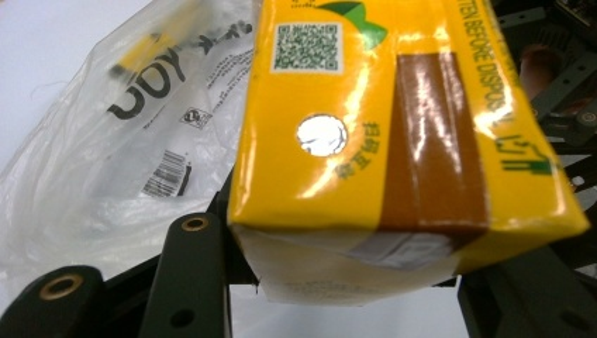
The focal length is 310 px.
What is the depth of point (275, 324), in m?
0.198
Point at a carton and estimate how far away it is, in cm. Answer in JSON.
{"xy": [394, 134], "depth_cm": 5.1}
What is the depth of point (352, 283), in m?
0.078
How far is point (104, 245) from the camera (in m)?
0.192
